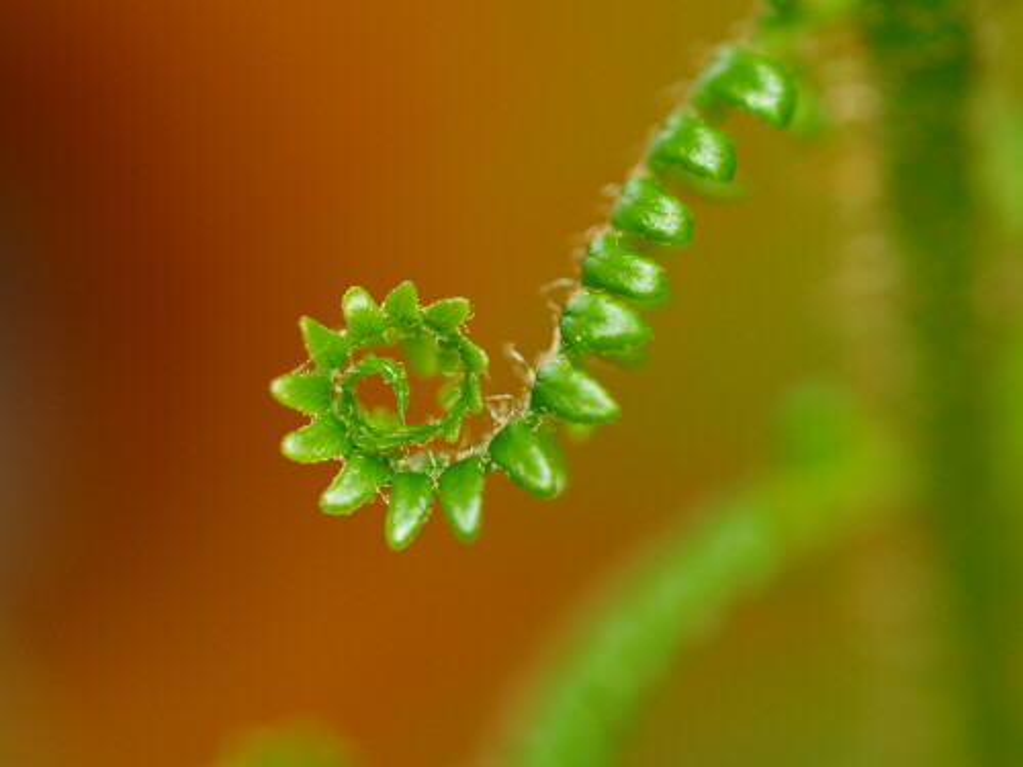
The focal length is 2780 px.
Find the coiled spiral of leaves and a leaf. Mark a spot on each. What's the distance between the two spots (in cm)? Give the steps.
Coiled spiral of leaves: pixel (555, 373), depth ~ 16.5 cm
Leaf: pixel (747, 86), depth ~ 17.8 cm
Offset in the image plane ~ 2.2 cm
Depth offset = 17.8 - 16.5 = 1.3 cm
Distance = sqrt(offset in the image plane**2 + depth offset**2) = sqrt(2.2**2 + 1.3**2) = 2.6 cm
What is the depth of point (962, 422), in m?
0.217
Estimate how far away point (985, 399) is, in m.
0.217
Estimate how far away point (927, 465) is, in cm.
22.2
